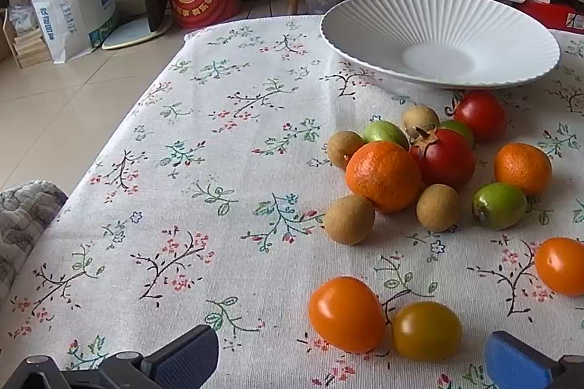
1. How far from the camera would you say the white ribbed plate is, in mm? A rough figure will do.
361 millimetres
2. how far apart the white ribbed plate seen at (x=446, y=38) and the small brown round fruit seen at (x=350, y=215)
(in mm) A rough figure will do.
248 millimetres
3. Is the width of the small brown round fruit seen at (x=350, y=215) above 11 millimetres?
yep
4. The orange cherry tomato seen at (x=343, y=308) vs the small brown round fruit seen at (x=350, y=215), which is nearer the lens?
the orange cherry tomato
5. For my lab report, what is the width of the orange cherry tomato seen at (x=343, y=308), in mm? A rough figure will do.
36 millimetres
